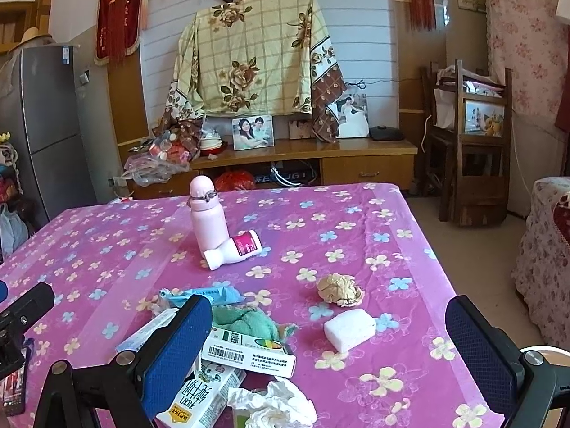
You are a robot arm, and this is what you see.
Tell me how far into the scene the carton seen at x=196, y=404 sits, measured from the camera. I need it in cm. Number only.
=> 22.3
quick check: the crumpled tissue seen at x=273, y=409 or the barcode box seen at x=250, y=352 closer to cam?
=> crumpled tissue
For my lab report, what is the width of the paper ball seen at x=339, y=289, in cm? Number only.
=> 4.8
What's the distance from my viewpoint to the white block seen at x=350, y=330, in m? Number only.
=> 0.330
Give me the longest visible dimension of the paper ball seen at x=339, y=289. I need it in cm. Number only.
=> 7.2
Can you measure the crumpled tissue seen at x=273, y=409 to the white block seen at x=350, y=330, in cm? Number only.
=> 14.6
